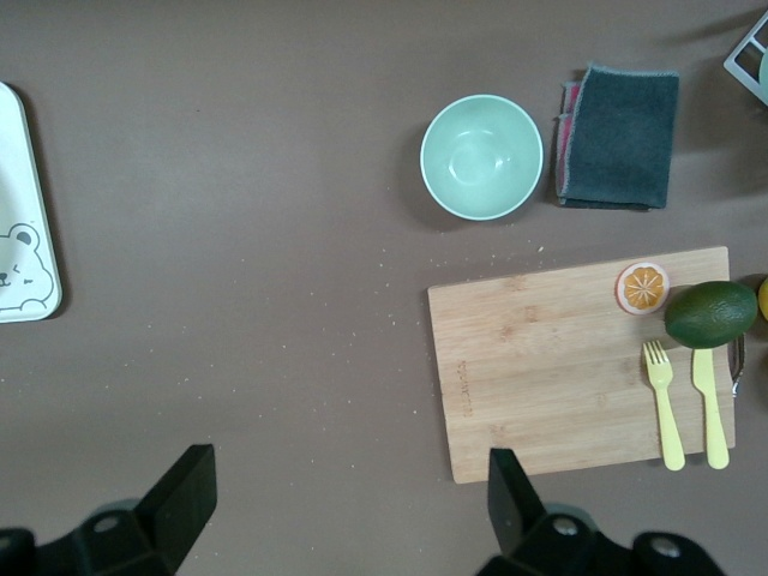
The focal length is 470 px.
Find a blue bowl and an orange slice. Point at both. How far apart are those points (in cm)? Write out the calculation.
Blue bowl: at (481, 147), depth ≈ 48.8 cm
Orange slice: at (643, 282), depth ≈ 50.3 cm
Offset in the image plane ≈ 23.0 cm
Depth offset = 50.3 − 48.8 = 1.5 cm
Total distance = √(offset in the image plane² + depth offset²) = √(23.0² + 1.5²) = 23.0 cm
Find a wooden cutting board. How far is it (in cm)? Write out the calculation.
Location: (543, 369)
Opposite edges: (576, 268), (603, 465)
Size in pixels = √((603 − 576)² + (465 − 268)²) = 199 px
Actual size ≈ 23.7 cm
Depth = focal length × actual size / size in pixels = 470 × 23.7 / 199 = 56.0 cm
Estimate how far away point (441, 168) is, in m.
0.49
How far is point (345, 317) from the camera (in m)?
0.54
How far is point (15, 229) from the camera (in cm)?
52.7
